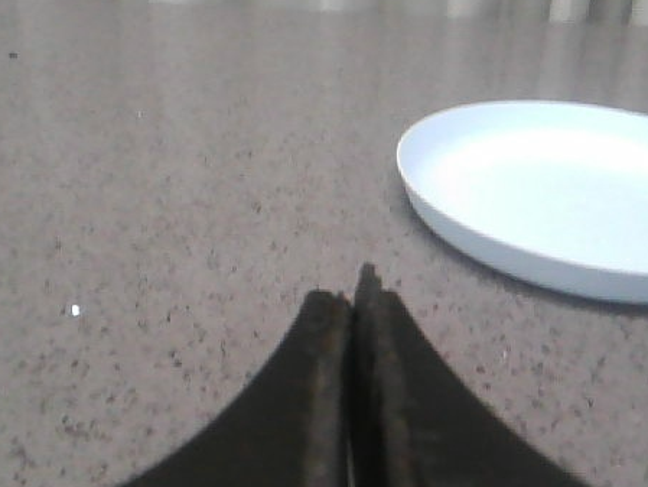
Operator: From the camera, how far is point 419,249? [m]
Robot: Roughly 0.302 m from the viewpoint.
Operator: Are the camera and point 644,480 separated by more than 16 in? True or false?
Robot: false
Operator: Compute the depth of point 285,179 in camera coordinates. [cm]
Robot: Roughly 35.7 cm from the viewpoint.
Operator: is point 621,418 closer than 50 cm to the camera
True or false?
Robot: true
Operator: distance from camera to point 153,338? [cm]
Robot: 24.6 cm.
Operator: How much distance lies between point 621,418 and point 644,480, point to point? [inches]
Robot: Approximately 0.9 in.
